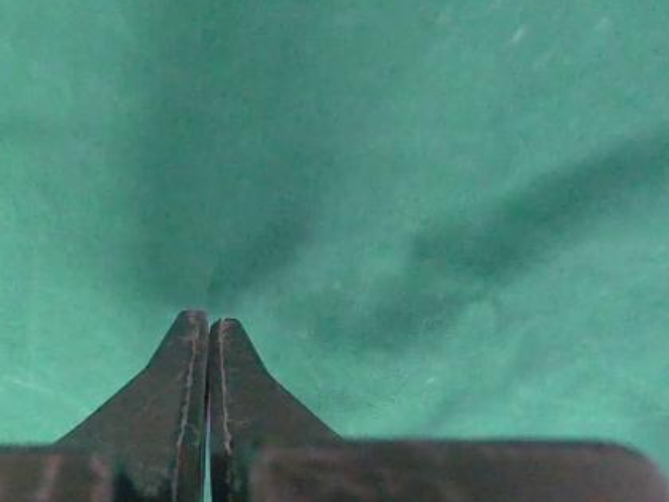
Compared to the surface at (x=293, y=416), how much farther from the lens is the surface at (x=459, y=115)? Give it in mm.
The gap is 47 mm.
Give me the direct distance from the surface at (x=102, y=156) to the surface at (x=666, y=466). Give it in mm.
That's roughly 182 mm.
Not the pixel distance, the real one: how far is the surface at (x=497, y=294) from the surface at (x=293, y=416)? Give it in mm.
About 86 mm.
